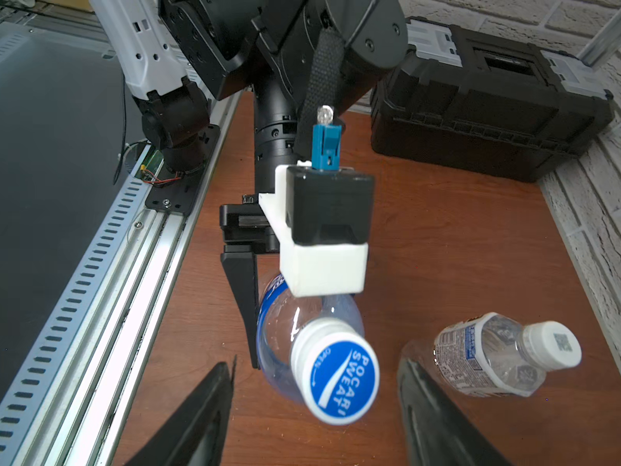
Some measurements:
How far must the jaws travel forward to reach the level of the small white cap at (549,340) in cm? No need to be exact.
9

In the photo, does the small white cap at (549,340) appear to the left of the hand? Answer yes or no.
no

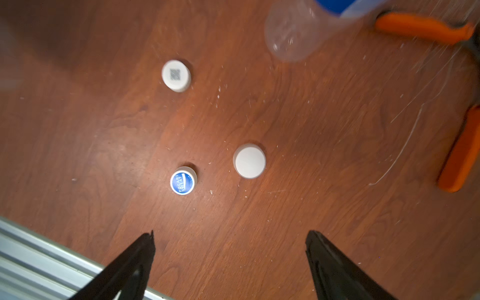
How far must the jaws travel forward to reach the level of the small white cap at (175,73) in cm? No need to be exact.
14

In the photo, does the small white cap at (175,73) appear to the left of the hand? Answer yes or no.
yes

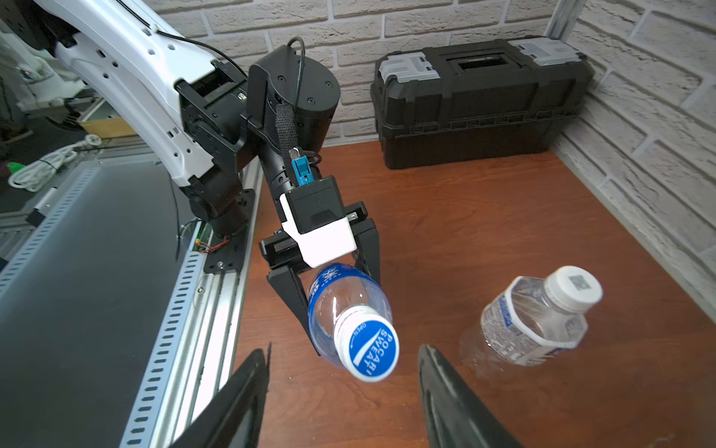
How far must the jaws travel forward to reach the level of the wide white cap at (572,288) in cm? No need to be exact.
9

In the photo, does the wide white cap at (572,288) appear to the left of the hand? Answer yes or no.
no

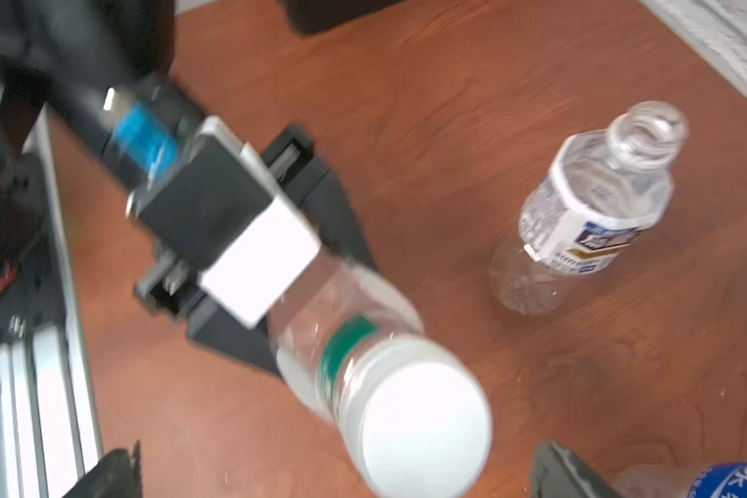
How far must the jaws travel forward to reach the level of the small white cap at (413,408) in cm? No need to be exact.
2

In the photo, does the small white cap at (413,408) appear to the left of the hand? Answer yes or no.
no

